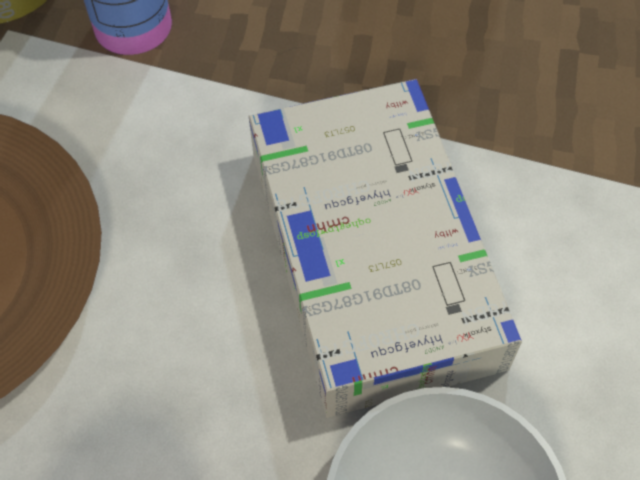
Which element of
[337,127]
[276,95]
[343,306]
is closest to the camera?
[343,306]

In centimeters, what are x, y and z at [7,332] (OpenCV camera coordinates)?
(-15.4, 4.6, 45.7)

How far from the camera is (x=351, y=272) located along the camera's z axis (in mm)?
440

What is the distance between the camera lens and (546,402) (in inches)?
17.56

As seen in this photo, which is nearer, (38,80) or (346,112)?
(346,112)

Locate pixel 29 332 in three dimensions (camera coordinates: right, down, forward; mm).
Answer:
(-143, 45, 454)

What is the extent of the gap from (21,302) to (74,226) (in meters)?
0.047

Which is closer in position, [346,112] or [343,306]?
[343,306]

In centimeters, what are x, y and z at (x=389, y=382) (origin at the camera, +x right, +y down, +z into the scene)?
(3.2, 6.5, 42.3)

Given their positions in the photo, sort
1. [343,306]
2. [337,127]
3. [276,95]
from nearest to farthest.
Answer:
[343,306] < [337,127] < [276,95]

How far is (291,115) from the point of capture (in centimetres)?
48.5

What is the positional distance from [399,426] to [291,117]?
6.66 inches

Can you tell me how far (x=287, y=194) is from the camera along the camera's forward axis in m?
0.461

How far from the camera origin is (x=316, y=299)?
43.3cm

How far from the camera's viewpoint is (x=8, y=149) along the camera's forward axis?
1.667 feet

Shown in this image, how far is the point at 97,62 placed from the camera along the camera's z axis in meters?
0.553

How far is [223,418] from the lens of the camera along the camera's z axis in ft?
1.456

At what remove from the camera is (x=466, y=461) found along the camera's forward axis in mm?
428

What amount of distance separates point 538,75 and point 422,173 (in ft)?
0.416

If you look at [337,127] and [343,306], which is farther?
[337,127]

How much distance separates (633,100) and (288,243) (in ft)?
0.756

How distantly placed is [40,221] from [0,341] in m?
0.070

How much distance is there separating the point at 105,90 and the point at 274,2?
11.9 cm
